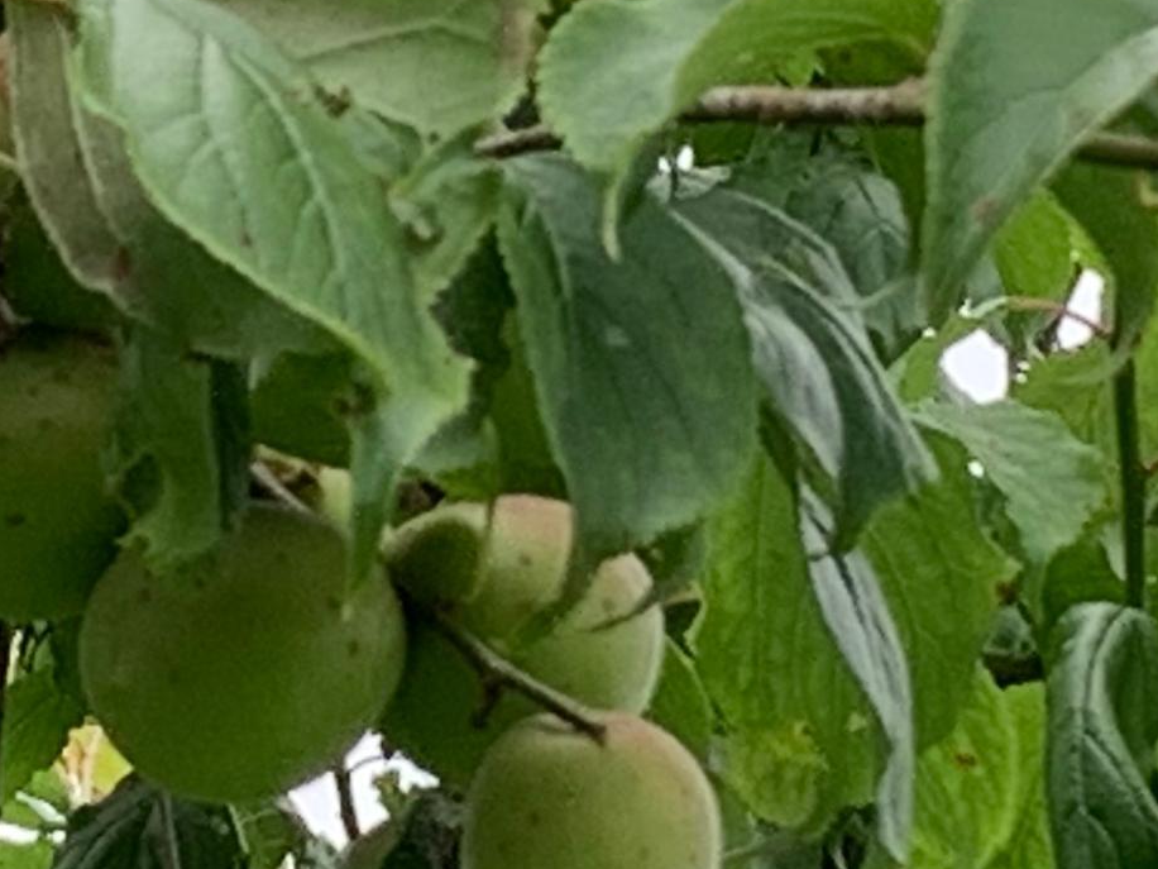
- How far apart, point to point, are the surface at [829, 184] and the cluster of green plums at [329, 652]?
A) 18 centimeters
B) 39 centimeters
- A) 18 centimeters
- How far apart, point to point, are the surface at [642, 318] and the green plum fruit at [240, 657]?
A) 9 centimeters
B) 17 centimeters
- A) 9 centimeters
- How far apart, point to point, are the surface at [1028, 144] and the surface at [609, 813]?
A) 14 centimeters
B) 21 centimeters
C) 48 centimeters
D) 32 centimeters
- B) 21 centimeters
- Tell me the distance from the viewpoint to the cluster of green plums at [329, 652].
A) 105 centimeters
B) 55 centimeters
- B) 55 centimeters
